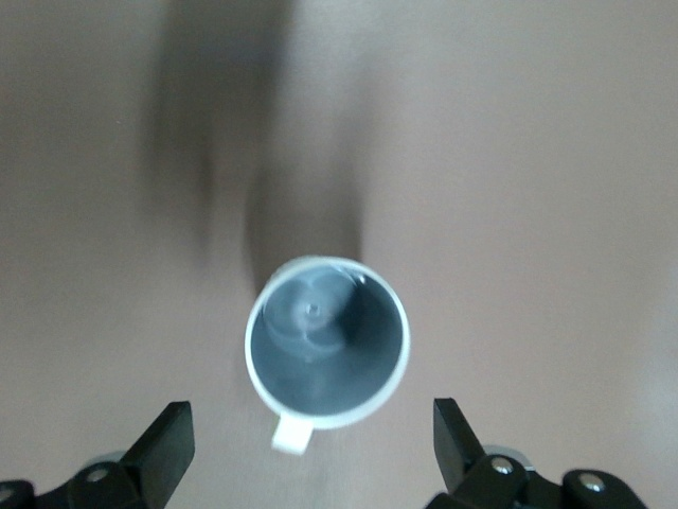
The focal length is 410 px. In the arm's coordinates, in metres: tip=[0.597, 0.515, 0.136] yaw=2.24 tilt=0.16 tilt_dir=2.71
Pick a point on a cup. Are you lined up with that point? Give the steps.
Cup: pixel (328, 329)
Spot straight below the gripper: (298, 331)
Offset right in the image ≈ 0.021 m
Offset up in the image ≈ 0.001 m
Image right, in the arm's axes = (cos(yaw), sin(yaw)) = (cos(2.24), sin(2.24)) = (-0.620, 0.784)
Image up, in the arm's axes = (-sin(yaw), cos(yaw)) = (-0.784, -0.620)
Move = offset right × image right + offset up × image up = 0.021 × (-0.620, 0.784) + 0.001 × (-0.784, -0.620) = (-0.014, 0.016) m
New position = tip + move = (0.597, 0.515) + (-0.014, 0.016) = (0.583, 0.531) m
Length of the move = √((-0.014)² + 0.016²) = 0.021 m
Lined up (within 0.02 m)? 0.021 ≥ 0.02, so no
